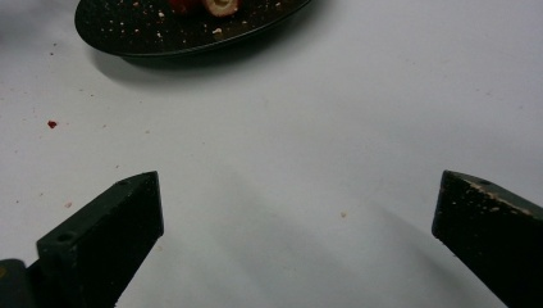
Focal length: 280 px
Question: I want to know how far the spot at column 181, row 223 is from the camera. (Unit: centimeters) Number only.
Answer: 12.8

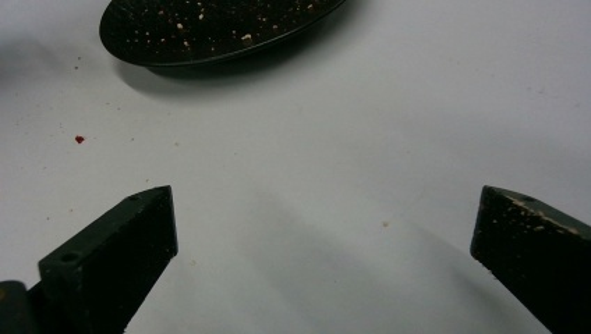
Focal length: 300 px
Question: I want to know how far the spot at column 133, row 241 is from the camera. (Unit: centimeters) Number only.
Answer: 6.8

